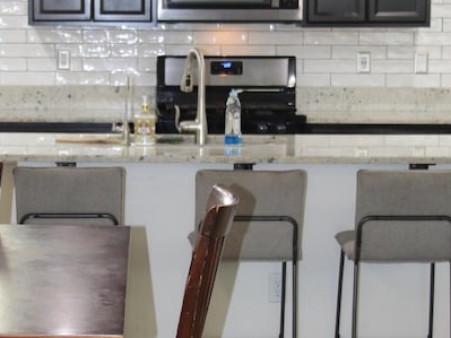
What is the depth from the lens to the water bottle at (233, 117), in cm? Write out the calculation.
Opposite edges: (232, 89), (232, 145)
Real span across the view ≈ 23.7 cm
Span in the image = 145 - 89 = 56 px
Focal length ≈ 1210 px
Depth = focal length * real span / span in the image = 1210 * 23.7 / 56 = 512.1 cm
